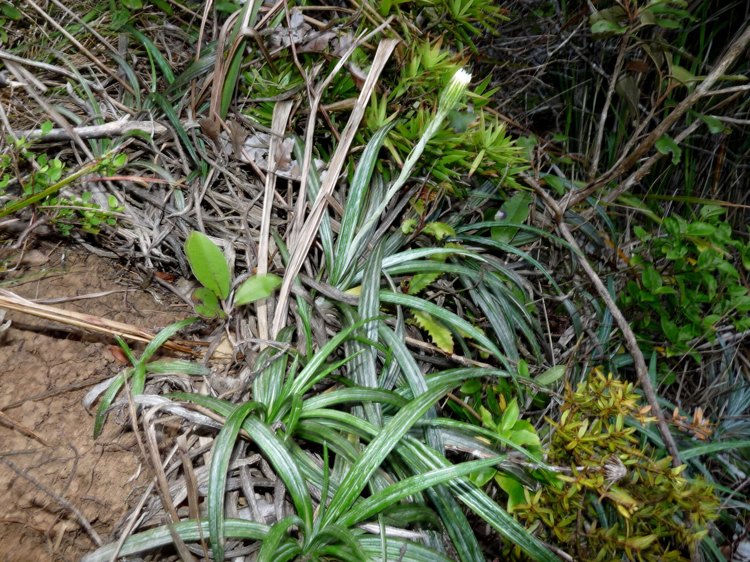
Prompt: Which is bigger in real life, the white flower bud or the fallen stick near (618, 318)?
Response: fallen stick

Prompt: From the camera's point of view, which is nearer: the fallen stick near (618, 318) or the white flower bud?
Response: white flower bud

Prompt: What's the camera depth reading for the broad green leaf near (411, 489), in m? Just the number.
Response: 0.276

